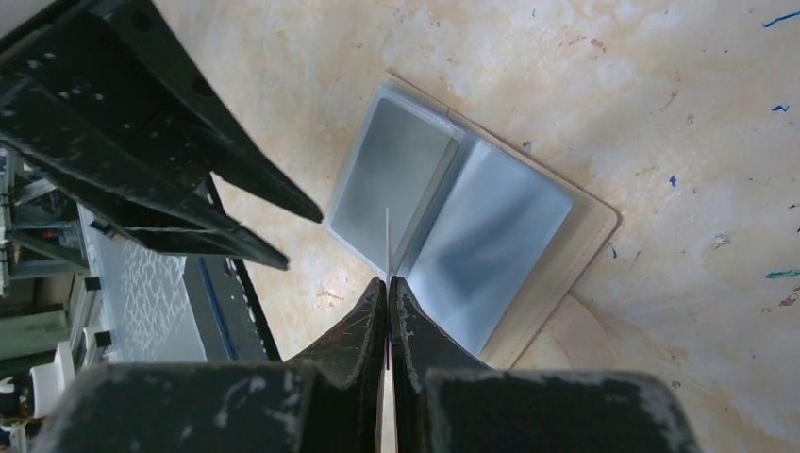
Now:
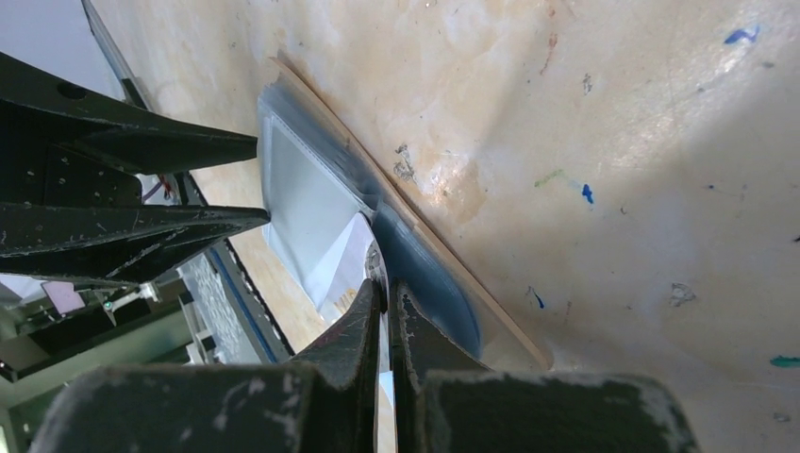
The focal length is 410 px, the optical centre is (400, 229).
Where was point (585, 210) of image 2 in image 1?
[668, 191]
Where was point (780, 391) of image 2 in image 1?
[768, 294]
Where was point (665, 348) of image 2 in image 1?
[703, 277]
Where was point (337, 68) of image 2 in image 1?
[483, 82]
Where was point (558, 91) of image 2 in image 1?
[670, 121]
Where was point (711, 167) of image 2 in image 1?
[753, 169]
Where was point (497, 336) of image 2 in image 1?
[569, 281]
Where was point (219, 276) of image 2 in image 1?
[186, 257]
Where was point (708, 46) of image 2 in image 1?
[765, 110]
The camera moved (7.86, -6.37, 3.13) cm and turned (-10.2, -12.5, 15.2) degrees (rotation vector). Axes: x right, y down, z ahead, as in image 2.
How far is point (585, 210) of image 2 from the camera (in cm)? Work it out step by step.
Same point in image 1: (668, 191)
Lens distortion: small
Without the rotation = (668, 191) rotated by (10.2, 12.5, -15.2) degrees = (803, -2)
Parallax in x = 803 − 585 = 218 px
Pixels from centre = 803 − 400 = 403 px
Depth = (focal length × move right − pixels from centre × move ahead) / parallax = (410 × 7.86 − 403 × 3.13) / 218 = (3222.6 − 1261.39) / 218 = 1961.21 / 218 = 9.0 cm
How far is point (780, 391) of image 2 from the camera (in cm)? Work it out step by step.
Same point in image 1: (768, 294)
Lens distortion: small
Without the rotation = (768, 294) rotated by (10.2, 12.5, -15.2) degrees = (973, 87)
Parallax in y = 87 − 391 = -304 px
Pixels from centre = 87 − 229 = -142 px
Depth = (focal length × move down − pixels from centre × move ahead) / parallax = (410 × (-6.37) − (-142) × 3.13) / (-304) = (-2611.7 − (-444.46)) / (-304) = -2167.24 / (-304) = 7.1 cm
